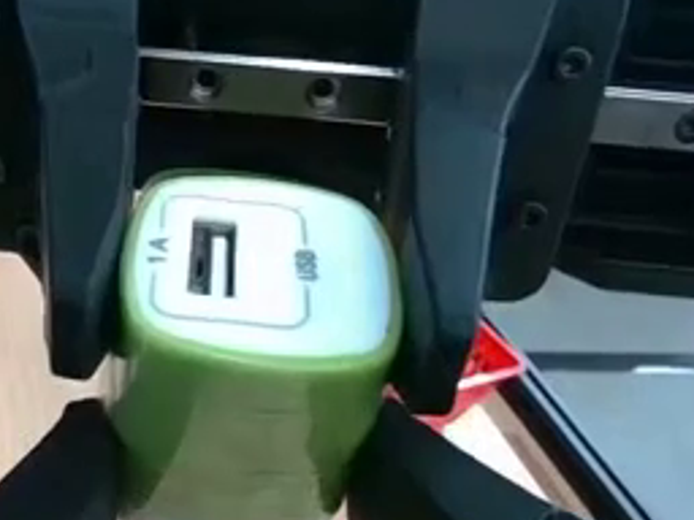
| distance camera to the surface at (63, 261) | 8.3 cm |
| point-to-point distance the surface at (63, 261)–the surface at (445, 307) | 3.7 cm |
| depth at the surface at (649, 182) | 17.1 cm |
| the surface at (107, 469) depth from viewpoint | 8.4 cm |
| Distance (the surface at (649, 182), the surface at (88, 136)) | 11.0 cm |
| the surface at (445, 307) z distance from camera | 8.8 cm |
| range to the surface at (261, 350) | 8.1 cm |
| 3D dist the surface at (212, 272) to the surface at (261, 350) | 1.0 cm |
